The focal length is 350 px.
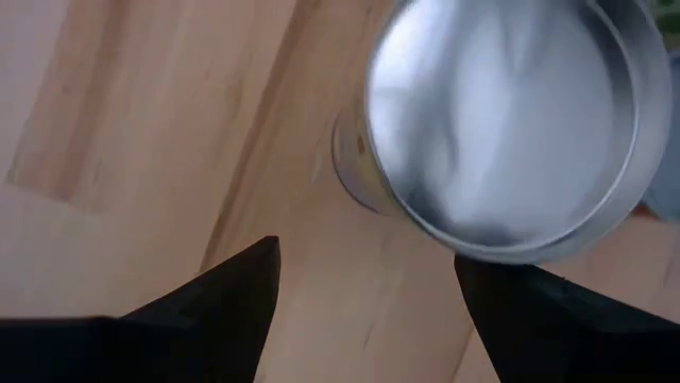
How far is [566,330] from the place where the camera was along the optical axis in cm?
6.2

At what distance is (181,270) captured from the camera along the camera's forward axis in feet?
0.520

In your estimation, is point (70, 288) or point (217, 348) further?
point (70, 288)

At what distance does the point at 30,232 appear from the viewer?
0.494ft

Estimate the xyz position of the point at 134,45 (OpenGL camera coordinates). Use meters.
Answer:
(-0.094, 0.067, -0.153)

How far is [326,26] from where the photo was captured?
163 mm

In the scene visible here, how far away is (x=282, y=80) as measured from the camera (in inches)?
6.35

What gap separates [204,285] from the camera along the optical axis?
0.229 ft

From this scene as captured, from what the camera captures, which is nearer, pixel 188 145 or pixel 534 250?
pixel 534 250

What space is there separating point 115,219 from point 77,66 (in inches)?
2.75

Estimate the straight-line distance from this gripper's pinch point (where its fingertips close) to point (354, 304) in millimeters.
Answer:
68

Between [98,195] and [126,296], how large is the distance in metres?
0.048

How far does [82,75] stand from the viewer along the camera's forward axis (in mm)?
151

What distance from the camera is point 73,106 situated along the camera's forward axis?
15.1 centimetres

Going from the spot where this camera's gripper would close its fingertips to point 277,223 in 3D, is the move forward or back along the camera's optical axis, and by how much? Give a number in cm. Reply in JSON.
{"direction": "forward", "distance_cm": 5.3}

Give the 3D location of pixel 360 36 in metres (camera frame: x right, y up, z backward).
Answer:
(0.009, 0.076, -0.165)

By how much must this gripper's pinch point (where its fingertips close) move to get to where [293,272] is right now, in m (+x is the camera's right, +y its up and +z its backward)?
(-0.033, -0.018, -0.055)

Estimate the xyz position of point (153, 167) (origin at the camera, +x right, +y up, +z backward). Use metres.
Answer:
(-0.086, 0.013, -0.156)

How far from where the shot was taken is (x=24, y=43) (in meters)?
0.148

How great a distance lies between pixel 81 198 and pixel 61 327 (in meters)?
0.149

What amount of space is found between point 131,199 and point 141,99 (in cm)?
4.6

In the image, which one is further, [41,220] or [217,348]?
[41,220]

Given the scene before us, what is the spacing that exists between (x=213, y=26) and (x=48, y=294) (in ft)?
0.465

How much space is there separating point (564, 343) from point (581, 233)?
2.5 cm

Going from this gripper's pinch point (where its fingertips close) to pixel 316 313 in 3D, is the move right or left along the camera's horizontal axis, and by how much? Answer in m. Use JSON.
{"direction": "left", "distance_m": 0.023}
